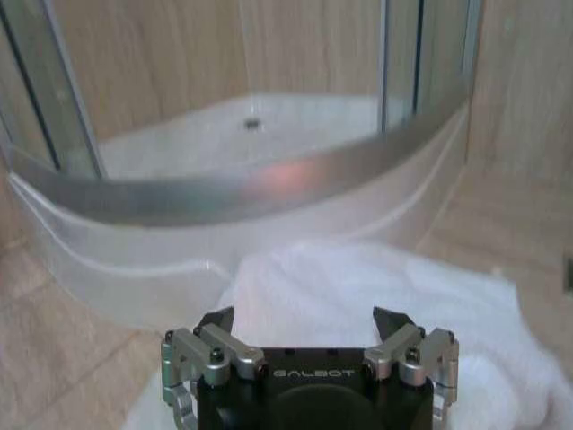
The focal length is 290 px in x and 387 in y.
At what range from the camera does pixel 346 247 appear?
1.469 feet

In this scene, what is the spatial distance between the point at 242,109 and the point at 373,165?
821mm

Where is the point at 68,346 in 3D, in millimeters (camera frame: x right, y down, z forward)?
(-373, 169, 496)

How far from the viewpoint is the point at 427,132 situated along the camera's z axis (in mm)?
541

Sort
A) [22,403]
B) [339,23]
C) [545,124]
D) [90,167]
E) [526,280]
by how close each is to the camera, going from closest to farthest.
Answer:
[22,403] → [526,280] → [90,167] → [545,124] → [339,23]

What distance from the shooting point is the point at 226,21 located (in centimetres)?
116.4

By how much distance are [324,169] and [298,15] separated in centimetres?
76.3

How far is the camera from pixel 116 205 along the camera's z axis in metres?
0.49

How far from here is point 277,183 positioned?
43.7cm

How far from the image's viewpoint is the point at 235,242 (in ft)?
1.45

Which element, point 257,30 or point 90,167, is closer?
point 90,167

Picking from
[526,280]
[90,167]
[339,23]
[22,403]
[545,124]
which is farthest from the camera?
[339,23]

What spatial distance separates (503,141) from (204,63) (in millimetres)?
999

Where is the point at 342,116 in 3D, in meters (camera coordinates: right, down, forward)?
(0.186, -0.246, 0.965)

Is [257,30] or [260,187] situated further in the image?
[257,30]

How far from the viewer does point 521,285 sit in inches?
18.79

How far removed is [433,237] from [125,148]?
0.89m

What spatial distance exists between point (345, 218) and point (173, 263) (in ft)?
0.91

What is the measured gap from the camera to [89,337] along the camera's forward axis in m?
0.51

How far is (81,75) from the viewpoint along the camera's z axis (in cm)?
81.1

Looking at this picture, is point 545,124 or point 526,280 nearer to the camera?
point 526,280

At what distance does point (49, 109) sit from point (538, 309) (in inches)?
34.27

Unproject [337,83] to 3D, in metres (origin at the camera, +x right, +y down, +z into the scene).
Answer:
(0.177, -0.344, 1.019)
